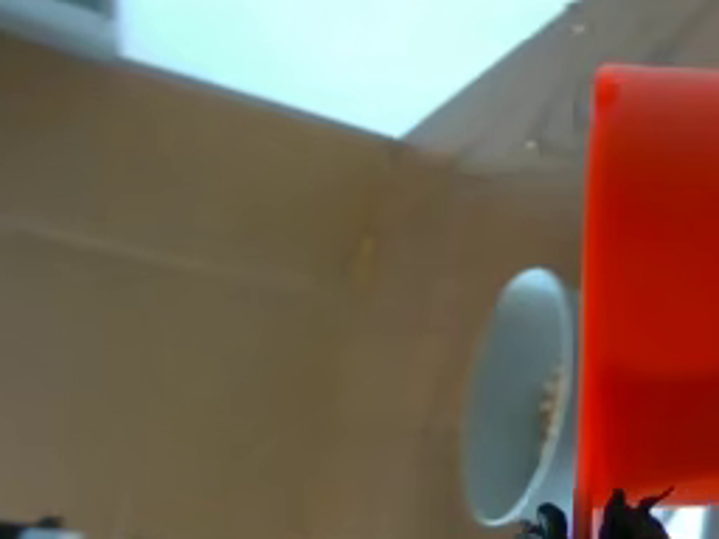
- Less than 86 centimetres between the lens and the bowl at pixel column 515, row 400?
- yes
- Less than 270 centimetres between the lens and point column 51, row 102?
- yes
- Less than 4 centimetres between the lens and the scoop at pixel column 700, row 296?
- no
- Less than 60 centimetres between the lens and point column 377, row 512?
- no
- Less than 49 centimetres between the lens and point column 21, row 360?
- no
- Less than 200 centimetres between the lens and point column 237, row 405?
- yes
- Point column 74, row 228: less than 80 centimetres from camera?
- no
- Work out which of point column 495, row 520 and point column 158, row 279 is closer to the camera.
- point column 495, row 520
